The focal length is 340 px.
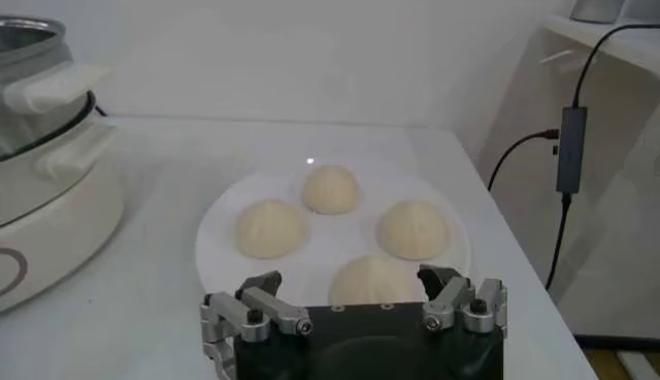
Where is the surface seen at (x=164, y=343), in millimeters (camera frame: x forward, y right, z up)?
(306, -153, -133)

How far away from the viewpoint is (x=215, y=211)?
0.433m

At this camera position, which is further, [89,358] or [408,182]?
[408,182]

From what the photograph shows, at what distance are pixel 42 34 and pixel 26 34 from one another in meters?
0.030

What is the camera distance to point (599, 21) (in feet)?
1.622

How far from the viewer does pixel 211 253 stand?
37.6 cm

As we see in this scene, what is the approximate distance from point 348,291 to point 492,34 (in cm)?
54.0

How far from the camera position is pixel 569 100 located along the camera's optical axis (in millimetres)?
578

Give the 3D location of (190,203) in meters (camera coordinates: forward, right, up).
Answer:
(0.477, -0.201, -0.011)

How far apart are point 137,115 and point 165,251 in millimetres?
439

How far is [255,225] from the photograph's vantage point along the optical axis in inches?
16.67

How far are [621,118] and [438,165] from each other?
0.287 meters

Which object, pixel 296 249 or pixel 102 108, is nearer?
pixel 296 249

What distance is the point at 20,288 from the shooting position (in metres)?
0.329

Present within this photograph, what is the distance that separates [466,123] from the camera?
709mm

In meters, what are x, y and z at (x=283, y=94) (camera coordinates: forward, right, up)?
(0.678, -0.099, 0.203)

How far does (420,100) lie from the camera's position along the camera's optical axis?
68.1cm

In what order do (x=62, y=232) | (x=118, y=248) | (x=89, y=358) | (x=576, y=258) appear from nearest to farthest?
(x=89, y=358)
(x=62, y=232)
(x=118, y=248)
(x=576, y=258)

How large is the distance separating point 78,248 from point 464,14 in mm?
664

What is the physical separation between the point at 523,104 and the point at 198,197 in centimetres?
61.4

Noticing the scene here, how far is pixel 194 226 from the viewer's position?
0.438 meters

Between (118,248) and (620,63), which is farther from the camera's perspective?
(620,63)

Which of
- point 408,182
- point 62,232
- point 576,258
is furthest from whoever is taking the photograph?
point 576,258
